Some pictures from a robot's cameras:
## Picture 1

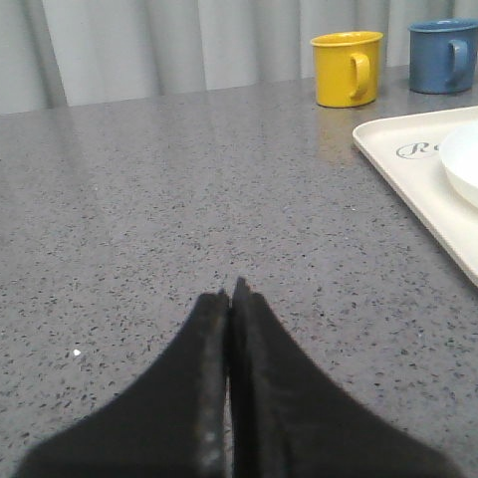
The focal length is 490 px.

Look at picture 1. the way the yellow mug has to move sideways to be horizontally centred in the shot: left.
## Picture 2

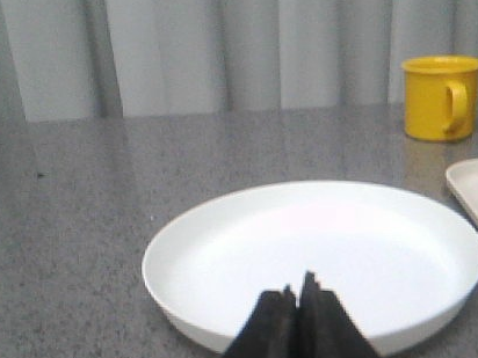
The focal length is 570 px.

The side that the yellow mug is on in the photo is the right.
